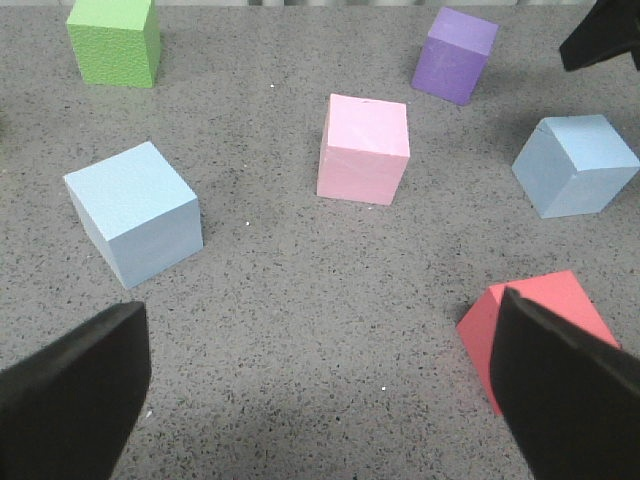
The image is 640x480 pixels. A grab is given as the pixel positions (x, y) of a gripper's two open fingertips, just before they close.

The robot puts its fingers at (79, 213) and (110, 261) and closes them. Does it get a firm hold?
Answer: No

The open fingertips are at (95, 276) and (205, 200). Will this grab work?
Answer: Yes

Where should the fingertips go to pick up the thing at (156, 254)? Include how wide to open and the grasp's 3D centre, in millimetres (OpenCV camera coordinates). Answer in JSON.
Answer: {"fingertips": [[85, 265], [206, 201]], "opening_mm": 87, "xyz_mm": [-114, 9, 327]}

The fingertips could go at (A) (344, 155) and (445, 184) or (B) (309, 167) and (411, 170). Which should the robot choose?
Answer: B

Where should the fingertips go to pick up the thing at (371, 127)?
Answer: [[310, 144], [410, 159]]

